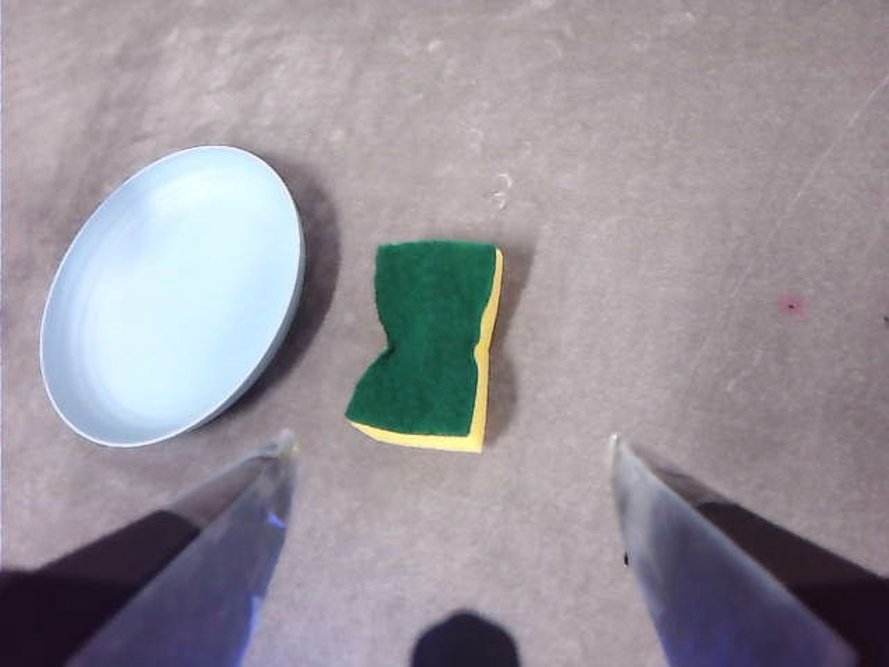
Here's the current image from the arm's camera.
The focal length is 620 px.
Would the fingertips move past the light blue plate near (174, 298) with the gripper advancing 0.5 m? Return JSON.
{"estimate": true}
What lateral direction should the gripper take to retreat from the sponge? Return JSON.
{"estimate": "right"}
In the picture, would the light blue plate near (174, 298) be moved right or left to get to the sponge? Return JSON.
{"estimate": "right"}
